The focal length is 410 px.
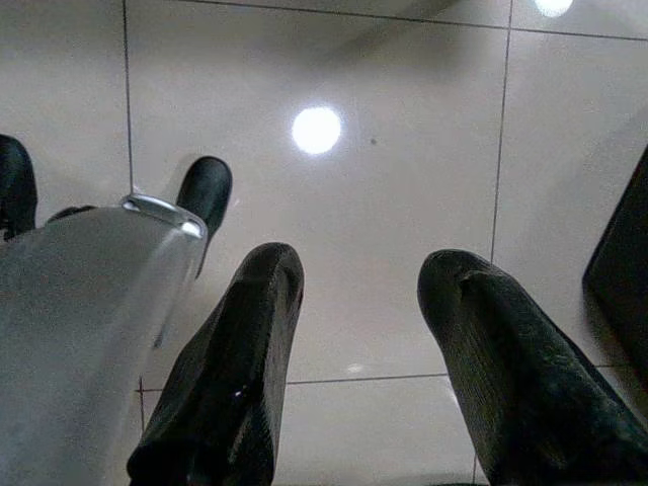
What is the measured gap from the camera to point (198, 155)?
57.9 cm

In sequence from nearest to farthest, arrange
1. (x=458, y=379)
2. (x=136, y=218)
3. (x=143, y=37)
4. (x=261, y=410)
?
(x=261, y=410) → (x=458, y=379) → (x=136, y=218) → (x=143, y=37)

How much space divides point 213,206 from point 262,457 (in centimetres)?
52.6

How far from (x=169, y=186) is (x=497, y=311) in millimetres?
573

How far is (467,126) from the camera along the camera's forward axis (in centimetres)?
63.5

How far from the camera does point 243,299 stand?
71mm

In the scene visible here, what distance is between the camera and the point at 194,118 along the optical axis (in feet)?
1.869

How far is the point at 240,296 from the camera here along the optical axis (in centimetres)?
7.2

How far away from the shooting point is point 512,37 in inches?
24.48

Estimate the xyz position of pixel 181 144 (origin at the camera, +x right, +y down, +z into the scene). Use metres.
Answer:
(-0.199, -0.131, 0.573)

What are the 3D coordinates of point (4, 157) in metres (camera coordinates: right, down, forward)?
(-0.401, -0.101, 0.513)

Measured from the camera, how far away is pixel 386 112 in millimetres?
611

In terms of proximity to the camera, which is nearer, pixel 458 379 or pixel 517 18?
pixel 458 379

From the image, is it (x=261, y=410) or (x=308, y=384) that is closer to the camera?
(x=261, y=410)

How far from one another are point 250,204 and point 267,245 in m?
0.520

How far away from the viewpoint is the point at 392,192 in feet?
2.071

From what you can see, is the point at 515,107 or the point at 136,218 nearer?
the point at 136,218

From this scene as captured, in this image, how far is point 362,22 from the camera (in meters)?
0.580

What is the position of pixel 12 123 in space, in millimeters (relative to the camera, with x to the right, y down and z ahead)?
(-404, -149, 530)

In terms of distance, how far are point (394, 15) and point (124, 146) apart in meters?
0.422

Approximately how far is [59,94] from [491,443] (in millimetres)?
637

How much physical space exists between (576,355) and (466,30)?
0.659 meters

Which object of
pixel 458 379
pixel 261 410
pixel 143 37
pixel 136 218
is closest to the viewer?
pixel 261 410
